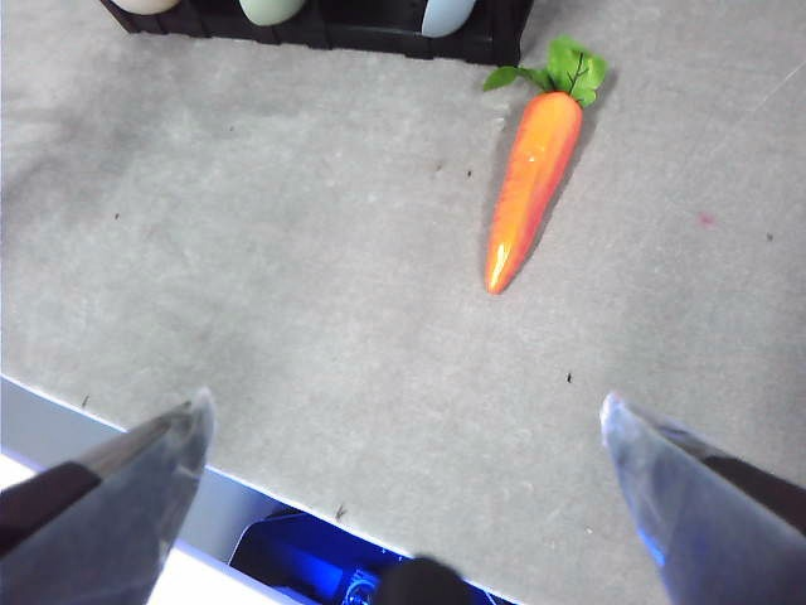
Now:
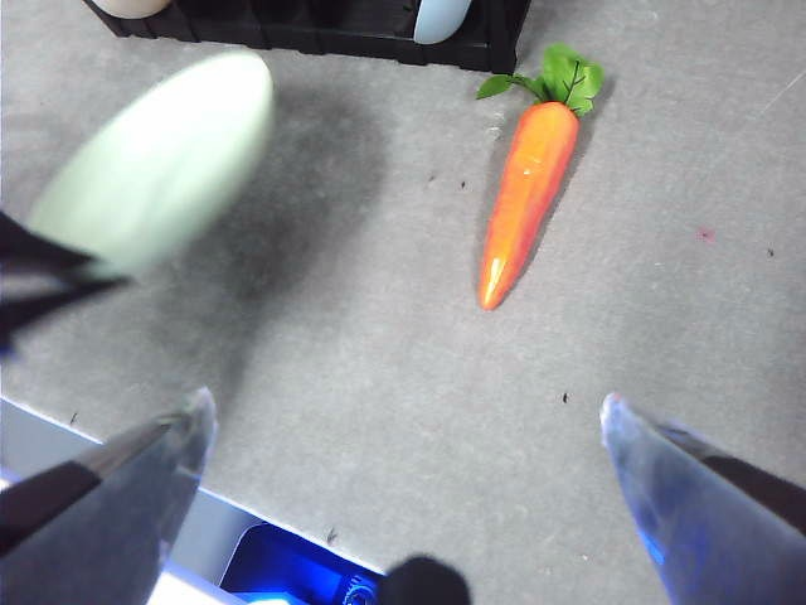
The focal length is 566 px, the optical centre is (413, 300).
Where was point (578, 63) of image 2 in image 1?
[582, 55]
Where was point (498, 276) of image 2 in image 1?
[503, 261]
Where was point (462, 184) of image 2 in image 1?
[469, 173]
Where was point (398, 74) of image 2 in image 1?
[406, 68]
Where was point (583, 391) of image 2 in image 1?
[587, 371]
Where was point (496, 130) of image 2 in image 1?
[502, 121]
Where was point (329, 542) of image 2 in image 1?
[338, 519]
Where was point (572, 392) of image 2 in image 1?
[576, 372]
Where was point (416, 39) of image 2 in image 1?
[423, 33]
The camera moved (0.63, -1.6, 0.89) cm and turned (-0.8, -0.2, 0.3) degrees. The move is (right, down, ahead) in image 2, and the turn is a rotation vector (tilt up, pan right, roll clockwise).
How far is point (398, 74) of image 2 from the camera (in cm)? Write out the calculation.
Match in image 1: (406, 68)
Lens distortion: small
Without the rotation = (406, 68) rotated by (0.8, 0.2, -0.3) degrees = (407, 59)
Shift in y = 59 - 74 = -15 px
Pixels from centre = 59 - 300 = -241 px
Depth = (focal length * move down - pixels from centre * move ahead) / shift = (566 * (-1.6) - (-241) * 0.89) / (-15) = (-905.6 - (-214.49)) / (-15) = -691.11 / (-15) = 46.1 cm
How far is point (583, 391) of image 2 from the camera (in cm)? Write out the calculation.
Match in image 1: (587, 371)
Lens distortion: small
Without the rotation = (587, 371) rotated by (0.8, 0.2, -0.3) degrees = (589, 362)
Shift in y = 362 - 391 = -29 px
Pixels from centre = 362 - 300 = 62 px
Depth = (focal length * move down - pixels from centre * move ahead) / shift = (566 * (-1.6) - 62 * 0.89) / (-29) = (-905.6 - 55.18) / (-29) = -960.78 / (-29) = 33.1 cm
